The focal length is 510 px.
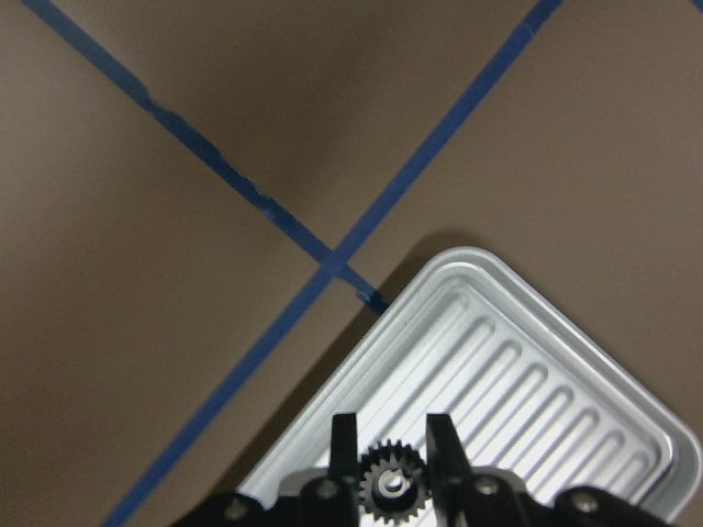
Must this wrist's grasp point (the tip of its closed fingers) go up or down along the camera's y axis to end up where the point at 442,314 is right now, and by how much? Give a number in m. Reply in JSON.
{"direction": "up", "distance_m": 0.030}

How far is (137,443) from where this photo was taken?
27.8 centimetres

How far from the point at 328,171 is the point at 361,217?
0.099ft

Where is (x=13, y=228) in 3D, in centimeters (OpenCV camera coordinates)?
(-18.0, -1.8, 26.9)

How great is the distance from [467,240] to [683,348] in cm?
13.7

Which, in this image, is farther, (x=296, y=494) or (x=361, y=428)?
(x=361, y=428)

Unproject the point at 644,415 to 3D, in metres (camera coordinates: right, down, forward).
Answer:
(0.162, 0.085, 0.284)

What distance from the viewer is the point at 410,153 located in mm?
273

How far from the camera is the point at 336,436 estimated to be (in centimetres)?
14.1

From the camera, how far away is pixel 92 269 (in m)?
0.27

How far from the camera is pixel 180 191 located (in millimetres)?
271

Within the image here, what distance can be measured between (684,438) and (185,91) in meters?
0.33

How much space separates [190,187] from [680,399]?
11.61 inches

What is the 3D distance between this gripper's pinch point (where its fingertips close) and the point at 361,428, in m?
0.12

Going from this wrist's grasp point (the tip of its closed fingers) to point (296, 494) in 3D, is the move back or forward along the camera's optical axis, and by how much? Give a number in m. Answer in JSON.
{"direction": "back", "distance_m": 0.048}

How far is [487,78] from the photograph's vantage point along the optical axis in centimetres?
27.2

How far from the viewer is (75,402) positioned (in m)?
0.28

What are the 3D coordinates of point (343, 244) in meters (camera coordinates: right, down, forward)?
(-0.006, -0.010, 0.275)

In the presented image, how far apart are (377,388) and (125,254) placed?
0.502 feet

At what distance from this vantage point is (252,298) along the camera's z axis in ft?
0.90

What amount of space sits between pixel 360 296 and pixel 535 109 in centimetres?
13.8

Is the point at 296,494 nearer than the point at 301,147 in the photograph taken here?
Yes

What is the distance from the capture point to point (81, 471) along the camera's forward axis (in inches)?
10.94

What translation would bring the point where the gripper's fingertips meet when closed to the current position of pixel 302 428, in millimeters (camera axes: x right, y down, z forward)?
(-40, 33, 119)
